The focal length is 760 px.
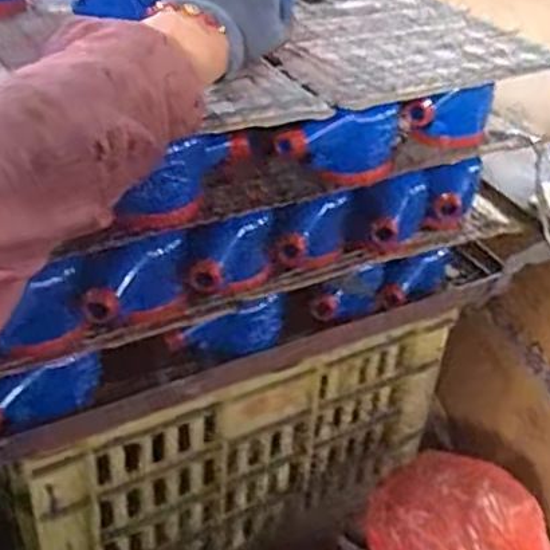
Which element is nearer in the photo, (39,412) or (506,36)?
(39,412)

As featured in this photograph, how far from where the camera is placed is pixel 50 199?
388 millimetres

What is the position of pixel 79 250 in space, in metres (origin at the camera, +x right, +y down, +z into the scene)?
(-0.140, -0.019, 0.567)

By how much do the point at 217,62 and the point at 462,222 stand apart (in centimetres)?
40.4

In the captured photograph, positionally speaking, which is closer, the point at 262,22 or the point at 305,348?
the point at 262,22

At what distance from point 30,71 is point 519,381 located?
0.920m

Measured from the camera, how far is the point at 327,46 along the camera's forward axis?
0.715 metres

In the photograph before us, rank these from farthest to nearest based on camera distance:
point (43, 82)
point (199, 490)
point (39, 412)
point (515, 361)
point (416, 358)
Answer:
point (515, 361), point (416, 358), point (199, 490), point (39, 412), point (43, 82)

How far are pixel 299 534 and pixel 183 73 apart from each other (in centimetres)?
77.3

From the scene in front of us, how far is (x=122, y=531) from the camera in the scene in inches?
31.69

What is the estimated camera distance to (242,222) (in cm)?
66.8

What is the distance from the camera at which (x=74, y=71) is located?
40.4 centimetres

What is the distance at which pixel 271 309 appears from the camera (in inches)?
29.24

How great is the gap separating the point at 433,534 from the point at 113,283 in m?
0.474

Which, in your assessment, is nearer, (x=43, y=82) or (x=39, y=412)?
(x=43, y=82)

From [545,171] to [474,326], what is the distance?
265 millimetres

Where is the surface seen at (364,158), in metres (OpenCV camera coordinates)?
(0.080, -0.105, 0.679)

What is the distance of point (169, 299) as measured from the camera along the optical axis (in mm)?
660

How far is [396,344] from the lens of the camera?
888 mm

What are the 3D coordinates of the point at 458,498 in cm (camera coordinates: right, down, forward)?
(20.4, 24.8, 85.1)

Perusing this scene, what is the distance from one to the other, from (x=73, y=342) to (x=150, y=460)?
0.204 m

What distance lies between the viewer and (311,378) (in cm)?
84.5

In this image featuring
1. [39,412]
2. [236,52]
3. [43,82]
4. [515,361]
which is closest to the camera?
[43,82]
